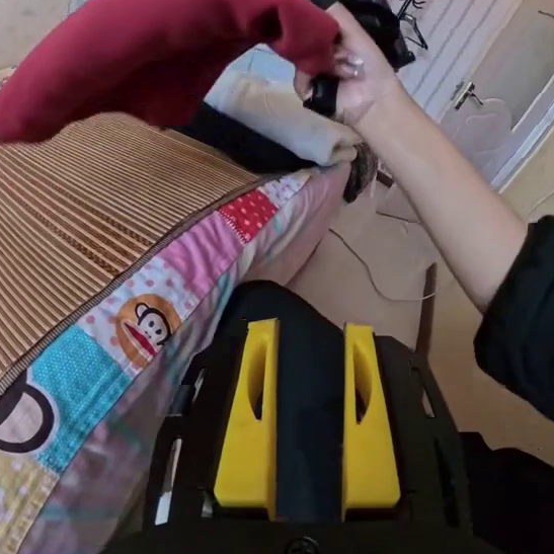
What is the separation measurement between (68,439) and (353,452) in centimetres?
24.6

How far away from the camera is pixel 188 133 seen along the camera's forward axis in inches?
21.56

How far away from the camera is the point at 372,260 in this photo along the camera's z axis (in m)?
1.718

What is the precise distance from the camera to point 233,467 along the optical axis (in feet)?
0.199

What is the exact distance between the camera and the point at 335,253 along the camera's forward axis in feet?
5.471

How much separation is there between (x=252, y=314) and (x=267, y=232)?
6.06 inches

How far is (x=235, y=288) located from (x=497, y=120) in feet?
7.602

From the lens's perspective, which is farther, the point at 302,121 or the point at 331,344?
the point at 302,121

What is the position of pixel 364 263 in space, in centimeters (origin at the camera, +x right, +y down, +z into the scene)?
(52.0, -8.8, 167.9)

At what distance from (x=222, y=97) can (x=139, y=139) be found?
18.3cm

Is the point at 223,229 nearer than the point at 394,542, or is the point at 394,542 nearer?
the point at 394,542

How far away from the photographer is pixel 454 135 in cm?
163.8

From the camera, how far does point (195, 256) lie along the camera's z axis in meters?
0.341

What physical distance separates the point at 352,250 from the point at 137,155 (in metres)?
1.449

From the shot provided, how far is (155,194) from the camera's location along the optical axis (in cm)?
39.3

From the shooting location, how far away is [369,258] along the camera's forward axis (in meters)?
1.721

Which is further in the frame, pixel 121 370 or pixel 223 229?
pixel 223 229

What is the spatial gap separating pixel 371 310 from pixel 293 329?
4.166 ft

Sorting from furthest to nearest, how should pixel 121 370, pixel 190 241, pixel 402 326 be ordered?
pixel 402 326 → pixel 190 241 → pixel 121 370

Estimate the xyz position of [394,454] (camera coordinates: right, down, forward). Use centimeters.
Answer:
(3.0, 4.6, 6.1)

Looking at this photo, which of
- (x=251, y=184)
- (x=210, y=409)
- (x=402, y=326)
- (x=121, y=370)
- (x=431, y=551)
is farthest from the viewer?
(x=402, y=326)

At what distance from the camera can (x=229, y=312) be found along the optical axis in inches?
14.83

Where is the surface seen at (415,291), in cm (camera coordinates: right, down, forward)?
(87.1, 6.9, 167.0)
